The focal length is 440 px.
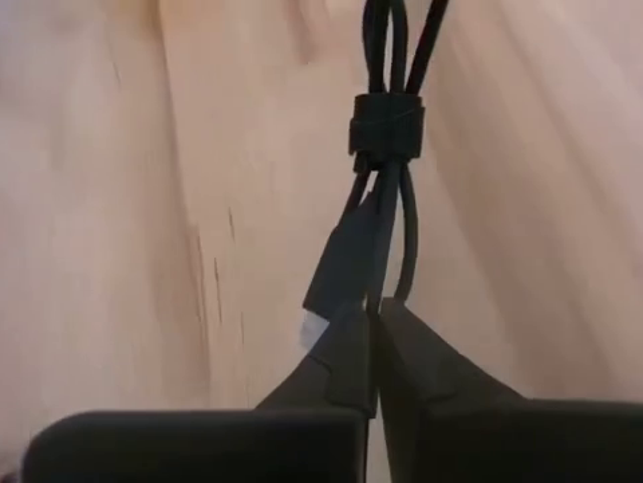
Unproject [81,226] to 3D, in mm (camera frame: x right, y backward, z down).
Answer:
(-118, -214, -8)

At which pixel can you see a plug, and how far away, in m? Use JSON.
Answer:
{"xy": [332, 287], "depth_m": 0.123}

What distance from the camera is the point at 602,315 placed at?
0.468 ft

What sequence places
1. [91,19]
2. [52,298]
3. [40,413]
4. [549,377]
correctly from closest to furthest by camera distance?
[549,377] < [40,413] < [52,298] < [91,19]

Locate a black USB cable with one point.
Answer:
(386, 128)

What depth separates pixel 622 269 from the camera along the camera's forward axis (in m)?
0.146

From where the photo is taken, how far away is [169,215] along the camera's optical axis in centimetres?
20.3

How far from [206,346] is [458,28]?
0.180 meters

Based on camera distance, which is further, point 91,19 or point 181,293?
point 91,19

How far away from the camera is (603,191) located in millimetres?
157

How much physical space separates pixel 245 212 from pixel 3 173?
0.505 feet

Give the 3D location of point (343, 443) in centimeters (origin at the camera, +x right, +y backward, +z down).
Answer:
(0.2, -3.5, 1.6)

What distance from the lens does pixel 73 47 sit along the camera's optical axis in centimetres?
26.8

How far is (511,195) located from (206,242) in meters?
0.127

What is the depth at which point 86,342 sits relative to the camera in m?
0.189

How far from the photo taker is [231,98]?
0.219 meters

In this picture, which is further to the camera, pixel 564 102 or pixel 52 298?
pixel 52 298

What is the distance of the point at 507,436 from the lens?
0.135 ft

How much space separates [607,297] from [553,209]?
0.116 ft
